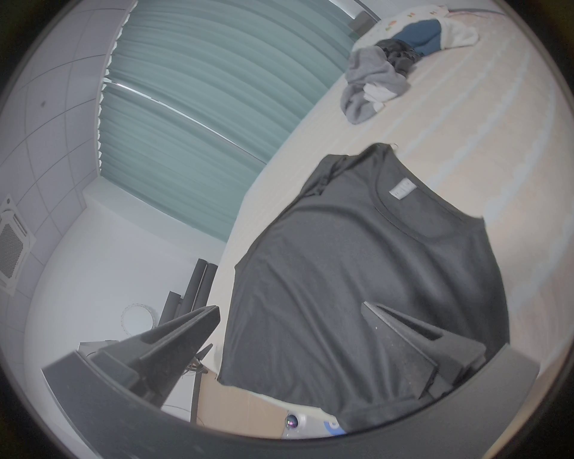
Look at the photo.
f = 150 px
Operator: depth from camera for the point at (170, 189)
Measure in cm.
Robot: around 185.3 centimetres
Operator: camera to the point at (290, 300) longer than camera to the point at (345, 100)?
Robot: no
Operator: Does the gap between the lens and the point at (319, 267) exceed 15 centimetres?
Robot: yes
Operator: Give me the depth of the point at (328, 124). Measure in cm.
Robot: around 51.5 centimetres
